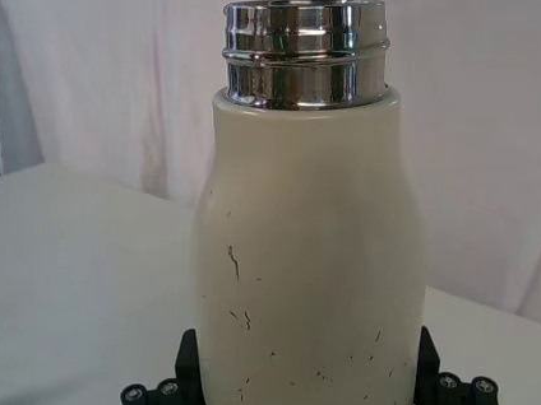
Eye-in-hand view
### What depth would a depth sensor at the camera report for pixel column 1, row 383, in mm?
381 mm

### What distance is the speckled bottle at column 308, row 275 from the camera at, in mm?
122 mm

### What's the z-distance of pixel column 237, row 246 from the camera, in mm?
126 mm

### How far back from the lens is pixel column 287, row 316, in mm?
127 mm

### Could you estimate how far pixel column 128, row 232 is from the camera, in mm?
611 mm

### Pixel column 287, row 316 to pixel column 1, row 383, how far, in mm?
342 mm

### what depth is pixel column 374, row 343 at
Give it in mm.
134 mm

